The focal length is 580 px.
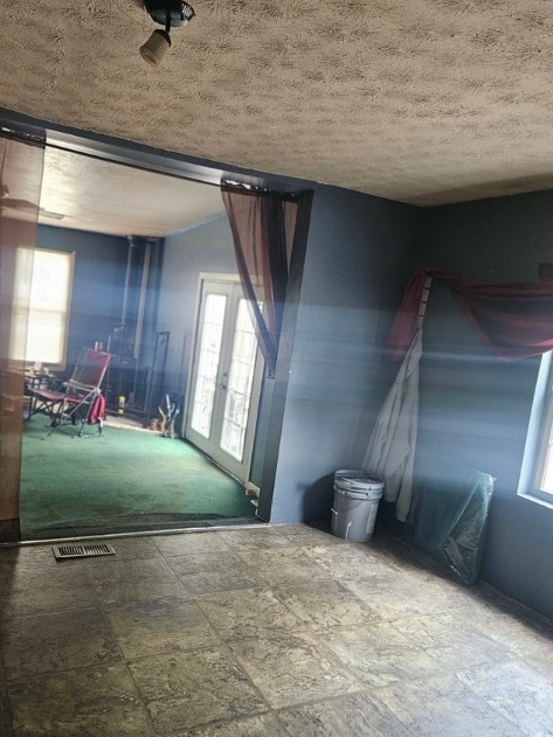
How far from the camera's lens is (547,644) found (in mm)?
3068

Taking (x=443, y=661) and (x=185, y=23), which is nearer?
(x=185, y=23)

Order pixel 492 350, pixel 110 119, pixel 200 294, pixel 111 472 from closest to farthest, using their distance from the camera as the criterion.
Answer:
pixel 110 119, pixel 492 350, pixel 111 472, pixel 200 294

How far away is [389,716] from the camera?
2.37m

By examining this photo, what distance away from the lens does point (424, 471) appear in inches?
167

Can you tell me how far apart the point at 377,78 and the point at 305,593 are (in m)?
2.64

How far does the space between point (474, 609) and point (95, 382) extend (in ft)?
17.1

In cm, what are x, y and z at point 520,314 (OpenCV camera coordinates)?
(146, -32, 352)

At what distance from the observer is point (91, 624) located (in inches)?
109

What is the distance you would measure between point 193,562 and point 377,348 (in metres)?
2.13

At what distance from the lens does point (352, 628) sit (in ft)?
9.91

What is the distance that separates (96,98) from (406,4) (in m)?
1.71

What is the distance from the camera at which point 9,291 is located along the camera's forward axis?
321cm

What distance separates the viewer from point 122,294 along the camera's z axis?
8.95 meters

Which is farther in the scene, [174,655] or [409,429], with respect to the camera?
[409,429]

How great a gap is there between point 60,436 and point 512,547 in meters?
4.90

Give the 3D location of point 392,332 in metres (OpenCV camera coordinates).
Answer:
(0.88, -0.27, 4.46)

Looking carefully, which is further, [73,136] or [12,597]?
[73,136]

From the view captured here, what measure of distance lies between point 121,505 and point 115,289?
5268 millimetres

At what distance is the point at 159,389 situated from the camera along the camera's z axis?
7.90 metres

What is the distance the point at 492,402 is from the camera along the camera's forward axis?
12.6 ft

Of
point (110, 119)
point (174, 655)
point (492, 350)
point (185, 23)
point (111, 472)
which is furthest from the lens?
point (111, 472)

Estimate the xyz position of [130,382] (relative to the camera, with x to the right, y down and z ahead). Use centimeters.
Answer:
(-211, 21, 837)
